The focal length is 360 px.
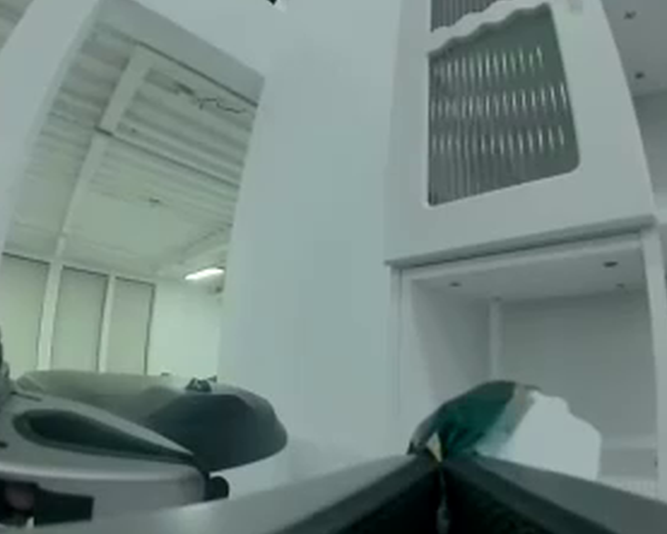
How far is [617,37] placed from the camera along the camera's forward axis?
1.146 ft

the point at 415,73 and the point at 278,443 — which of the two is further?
the point at 278,443

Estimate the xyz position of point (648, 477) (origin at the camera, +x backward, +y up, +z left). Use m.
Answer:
(-0.248, -0.224, -0.310)

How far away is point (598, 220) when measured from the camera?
25.6 centimetres

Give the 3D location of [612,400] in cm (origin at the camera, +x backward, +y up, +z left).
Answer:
(-39.0, -19.2, -38.0)

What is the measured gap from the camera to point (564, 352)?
0.46 metres

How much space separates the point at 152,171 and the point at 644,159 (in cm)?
327.0

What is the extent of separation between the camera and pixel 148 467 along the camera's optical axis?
0.482ft

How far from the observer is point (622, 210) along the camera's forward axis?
24.0 centimetres

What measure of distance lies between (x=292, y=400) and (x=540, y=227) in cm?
82.7

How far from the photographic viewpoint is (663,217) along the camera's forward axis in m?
0.22

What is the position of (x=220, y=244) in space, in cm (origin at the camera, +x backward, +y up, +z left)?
(-438.0, 26.7, 133.1)

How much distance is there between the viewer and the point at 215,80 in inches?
64.87

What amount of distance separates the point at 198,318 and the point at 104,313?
1437 mm

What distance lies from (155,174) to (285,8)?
1.76 metres

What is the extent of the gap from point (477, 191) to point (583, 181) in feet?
0.37

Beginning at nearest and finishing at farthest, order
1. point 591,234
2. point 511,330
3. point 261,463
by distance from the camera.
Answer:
point 591,234 < point 511,330 < point 261,463

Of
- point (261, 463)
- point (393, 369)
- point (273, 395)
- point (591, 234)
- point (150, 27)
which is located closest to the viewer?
point (591, 234)

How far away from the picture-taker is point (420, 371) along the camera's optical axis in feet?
1.34

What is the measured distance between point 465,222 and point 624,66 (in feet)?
1.26

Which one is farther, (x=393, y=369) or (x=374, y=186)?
(x=374, y=186)

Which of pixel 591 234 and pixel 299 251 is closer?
pixel 591 234

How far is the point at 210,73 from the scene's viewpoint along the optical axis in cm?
160.5
